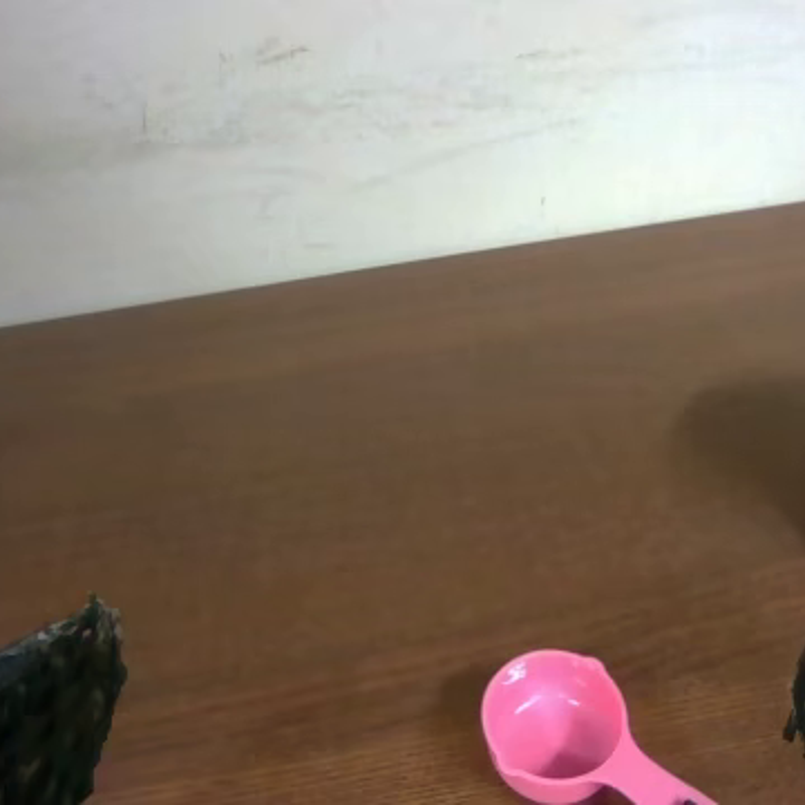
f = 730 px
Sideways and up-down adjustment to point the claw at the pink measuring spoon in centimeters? right 3.3 cm / down 13.9 cm
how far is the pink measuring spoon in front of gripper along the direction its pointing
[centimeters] about 9.5 cm
